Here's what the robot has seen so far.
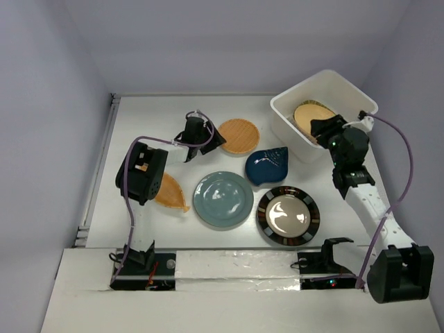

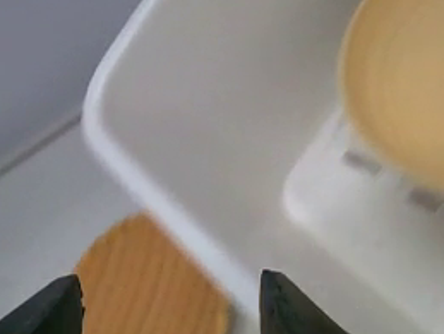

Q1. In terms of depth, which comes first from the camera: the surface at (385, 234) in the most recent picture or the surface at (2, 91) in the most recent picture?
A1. the surface at (385, 234) in the most recent picture

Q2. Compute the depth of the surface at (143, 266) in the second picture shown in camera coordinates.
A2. 50.1 centimeters

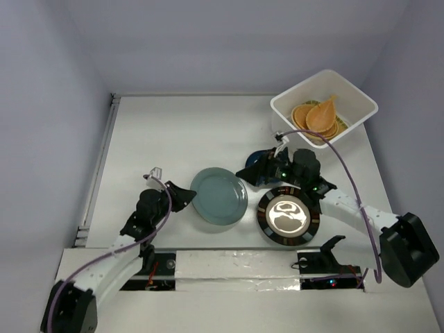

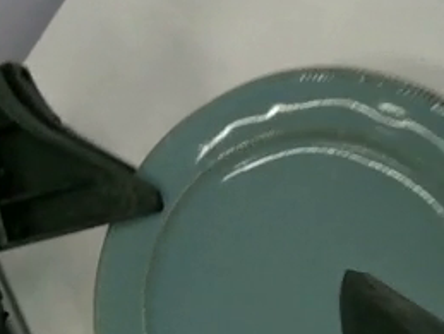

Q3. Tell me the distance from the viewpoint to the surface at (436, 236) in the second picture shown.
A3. 36.6 centimeters

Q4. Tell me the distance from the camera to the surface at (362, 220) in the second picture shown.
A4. 40.2 centimeters

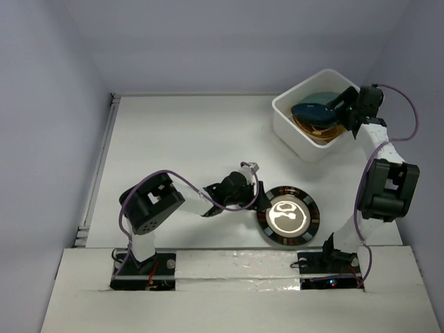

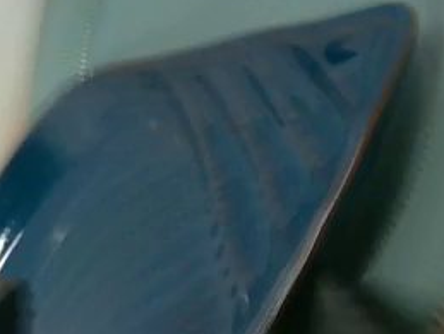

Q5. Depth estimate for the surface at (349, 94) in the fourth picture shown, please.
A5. 34.0 centimeters

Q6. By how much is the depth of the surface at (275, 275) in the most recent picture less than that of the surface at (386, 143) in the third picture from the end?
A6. 19.8 centimeters

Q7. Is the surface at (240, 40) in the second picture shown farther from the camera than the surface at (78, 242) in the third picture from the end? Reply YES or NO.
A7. NO

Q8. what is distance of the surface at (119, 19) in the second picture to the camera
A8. 59.7 centimeters

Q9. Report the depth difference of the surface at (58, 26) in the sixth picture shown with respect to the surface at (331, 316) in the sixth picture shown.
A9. 16.6 centimeters

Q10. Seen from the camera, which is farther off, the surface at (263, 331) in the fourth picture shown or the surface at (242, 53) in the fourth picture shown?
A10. the surface at (242, 53) in the fourth picture shown

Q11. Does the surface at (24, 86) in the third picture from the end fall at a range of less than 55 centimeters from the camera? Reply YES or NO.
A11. YES

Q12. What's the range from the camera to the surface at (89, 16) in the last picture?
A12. 28.4 centimeters

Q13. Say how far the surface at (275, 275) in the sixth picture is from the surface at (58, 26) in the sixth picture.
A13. 19.2 centimeters

